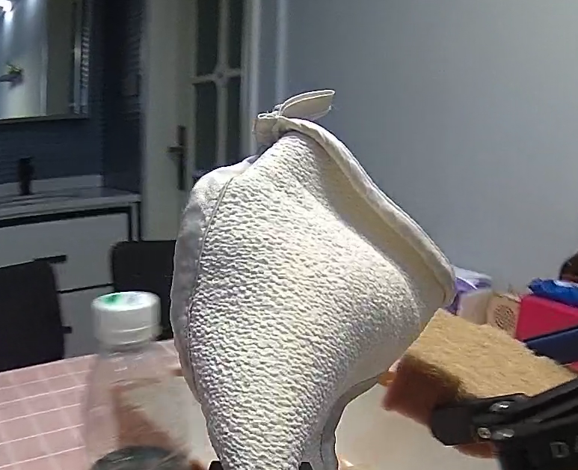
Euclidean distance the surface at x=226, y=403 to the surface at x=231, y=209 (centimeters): 5
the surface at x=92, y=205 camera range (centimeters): 211
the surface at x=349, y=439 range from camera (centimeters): 51
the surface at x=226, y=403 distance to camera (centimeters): 13
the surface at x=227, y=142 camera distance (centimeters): 188
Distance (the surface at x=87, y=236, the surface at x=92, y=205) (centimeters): 13
